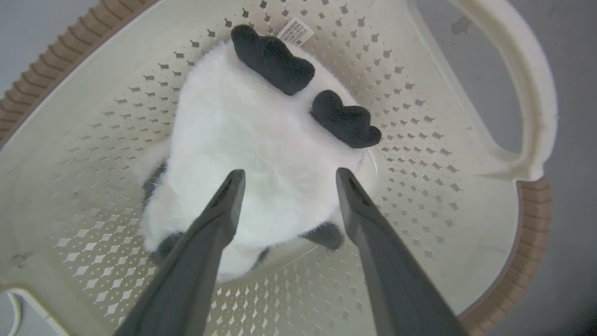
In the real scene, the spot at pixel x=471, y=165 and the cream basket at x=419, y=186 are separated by 5.4 cm, point to point.
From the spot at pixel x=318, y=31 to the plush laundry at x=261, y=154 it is 10.3 cm.
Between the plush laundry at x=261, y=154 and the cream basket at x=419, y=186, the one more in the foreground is the plush laundry.
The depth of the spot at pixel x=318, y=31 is 16.6 cm.
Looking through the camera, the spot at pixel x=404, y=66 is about 14.1 cm away.
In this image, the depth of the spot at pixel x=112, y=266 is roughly 18.7 cm.
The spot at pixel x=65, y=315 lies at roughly 14.4 cm from the camera.
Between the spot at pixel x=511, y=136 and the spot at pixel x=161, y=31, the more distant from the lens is the spot at pixel x=511, y=136.
